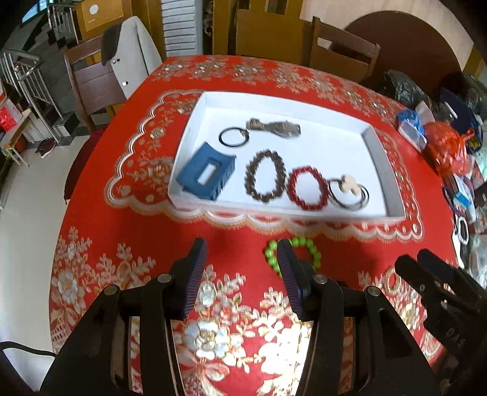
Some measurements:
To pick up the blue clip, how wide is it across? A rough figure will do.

about 5 cm

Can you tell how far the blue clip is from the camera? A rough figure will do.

about 22 cm

